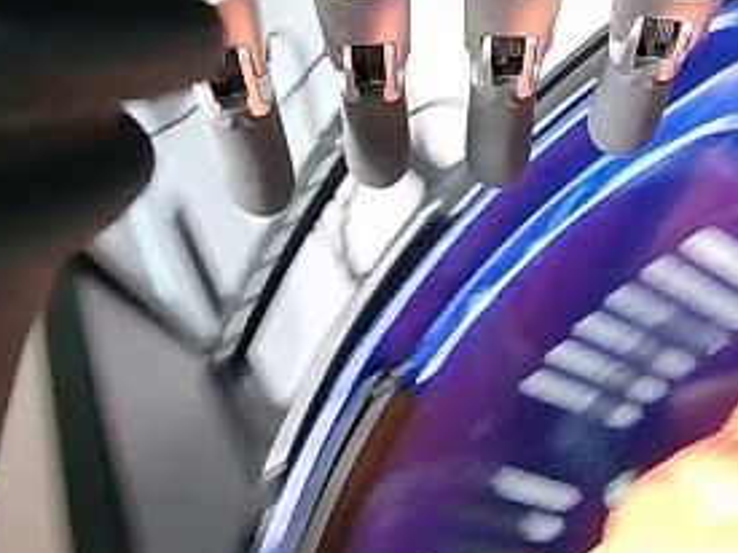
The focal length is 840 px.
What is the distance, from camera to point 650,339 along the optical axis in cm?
28.3

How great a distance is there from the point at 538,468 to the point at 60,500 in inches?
6.74

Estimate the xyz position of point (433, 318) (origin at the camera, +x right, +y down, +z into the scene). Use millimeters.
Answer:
(20, 13, 261)

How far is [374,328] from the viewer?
264 millimetres

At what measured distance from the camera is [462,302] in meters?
0.259

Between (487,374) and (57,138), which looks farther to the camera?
(487,374)

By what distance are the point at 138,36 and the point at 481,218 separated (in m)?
0.198

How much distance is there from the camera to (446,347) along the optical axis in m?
0.263

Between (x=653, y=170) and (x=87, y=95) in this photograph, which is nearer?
(x=87, y=95)

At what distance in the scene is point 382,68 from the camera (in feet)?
0.499

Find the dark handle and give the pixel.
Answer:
(132, 492)

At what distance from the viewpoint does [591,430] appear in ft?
0.982

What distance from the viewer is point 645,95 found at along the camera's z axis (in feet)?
0.517

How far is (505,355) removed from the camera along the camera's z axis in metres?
0.273

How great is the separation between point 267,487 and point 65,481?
0.083m

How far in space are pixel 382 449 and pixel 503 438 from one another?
4.8cm

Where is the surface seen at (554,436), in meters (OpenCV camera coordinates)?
(0.067, 0.058, 0.299)

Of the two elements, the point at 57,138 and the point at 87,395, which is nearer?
the point at 57,138
